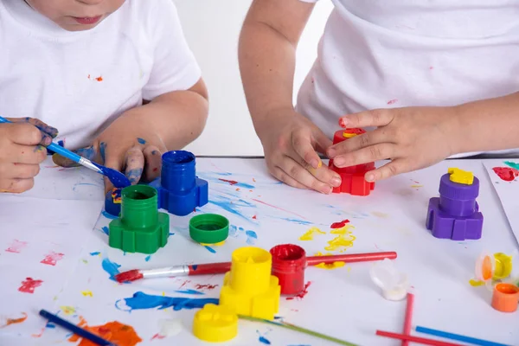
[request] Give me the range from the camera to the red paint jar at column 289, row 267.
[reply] About 76.7 cm from the camera.
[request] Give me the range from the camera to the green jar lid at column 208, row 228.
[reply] About 85.9 cm from the camera.
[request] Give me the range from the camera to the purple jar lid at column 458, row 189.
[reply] About 85.8 cm from the camera.
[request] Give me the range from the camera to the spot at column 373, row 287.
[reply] About 78.9 cm from the camera.
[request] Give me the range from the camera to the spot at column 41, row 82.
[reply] About 106.4 cm from the camera.
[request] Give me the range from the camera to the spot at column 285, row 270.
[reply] About 76.8 cm from the camera.
